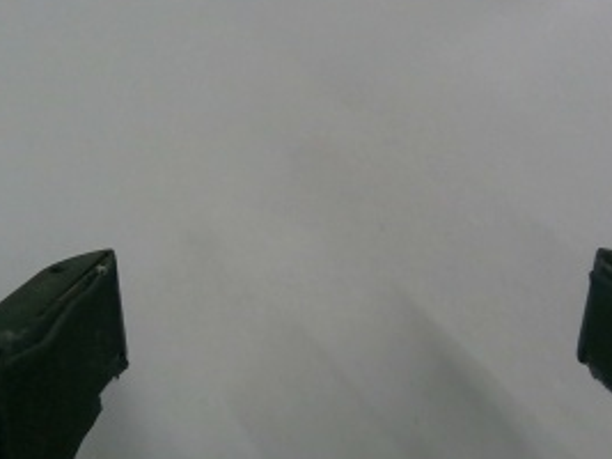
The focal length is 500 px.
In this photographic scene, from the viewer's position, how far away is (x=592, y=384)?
12.6cm

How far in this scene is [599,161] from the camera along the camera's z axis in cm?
16.1

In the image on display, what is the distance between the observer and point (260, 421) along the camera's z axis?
11.9 cm

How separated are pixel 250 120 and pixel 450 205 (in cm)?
6.9

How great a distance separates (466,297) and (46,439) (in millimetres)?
106

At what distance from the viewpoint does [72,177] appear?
0.150 meters

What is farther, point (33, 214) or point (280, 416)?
point (33, 214)

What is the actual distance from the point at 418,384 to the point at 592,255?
0.218ft

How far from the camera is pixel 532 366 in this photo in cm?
12.8

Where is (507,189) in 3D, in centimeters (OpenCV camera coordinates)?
(6.3, -1.2, 15.4)

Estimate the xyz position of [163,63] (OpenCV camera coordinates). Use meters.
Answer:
(-0.050, -0.058, 0.175)

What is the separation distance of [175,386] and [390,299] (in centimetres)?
6.0

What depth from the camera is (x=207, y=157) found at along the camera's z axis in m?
0.156

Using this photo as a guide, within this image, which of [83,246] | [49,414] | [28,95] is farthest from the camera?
[28,95]

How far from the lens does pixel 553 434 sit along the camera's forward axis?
0.394 feet

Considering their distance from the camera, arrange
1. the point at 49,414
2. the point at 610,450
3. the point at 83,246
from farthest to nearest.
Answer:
the point at 83,246
the point at 610,450
the point at 49,414

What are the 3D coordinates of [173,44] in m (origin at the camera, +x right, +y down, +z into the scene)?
(-0.048, -0.066, 0.180)

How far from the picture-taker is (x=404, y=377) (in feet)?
0.411

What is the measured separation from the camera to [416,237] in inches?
5.68

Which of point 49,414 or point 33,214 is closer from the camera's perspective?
point 49,414

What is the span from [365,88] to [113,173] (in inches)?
3.46

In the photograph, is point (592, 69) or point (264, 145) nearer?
point (264, 145)
